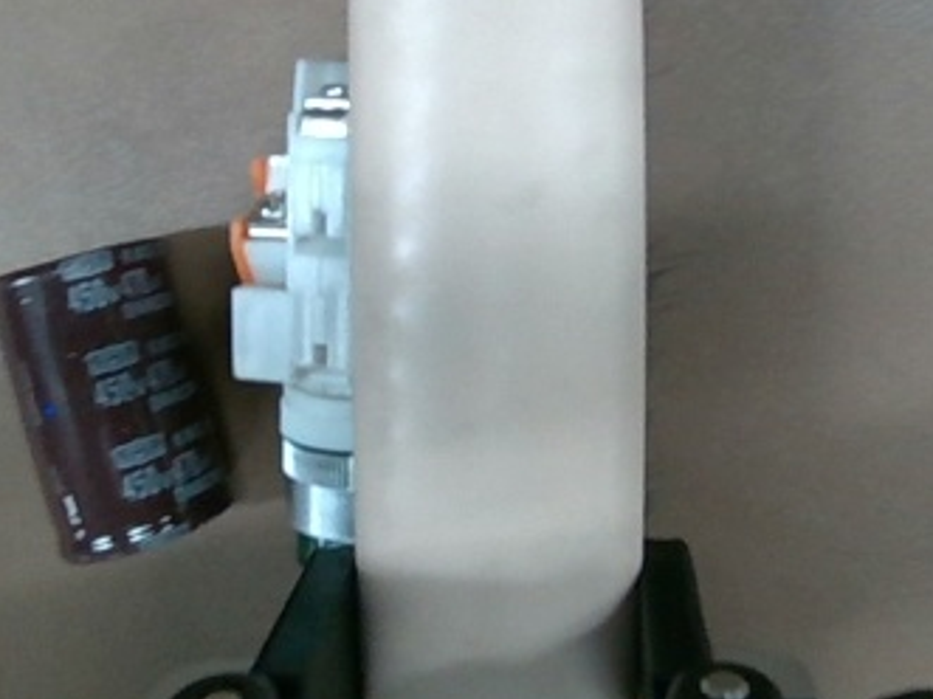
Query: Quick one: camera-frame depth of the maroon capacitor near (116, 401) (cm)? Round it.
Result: around 18 centimeters
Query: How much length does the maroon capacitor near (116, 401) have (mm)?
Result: around 50 millimeters
